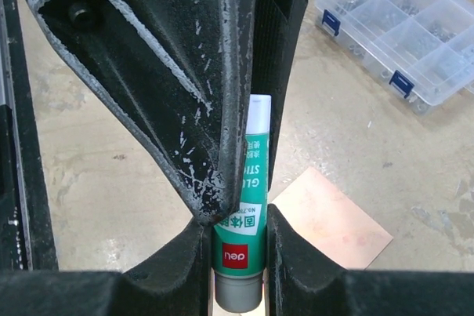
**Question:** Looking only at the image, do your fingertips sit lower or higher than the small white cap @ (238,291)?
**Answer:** Higher.

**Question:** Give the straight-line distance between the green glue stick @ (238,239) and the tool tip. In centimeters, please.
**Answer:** 3.8 centimeters.

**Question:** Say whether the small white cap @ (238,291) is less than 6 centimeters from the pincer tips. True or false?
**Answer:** True.

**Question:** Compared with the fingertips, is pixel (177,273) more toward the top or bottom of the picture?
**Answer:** Bottom.

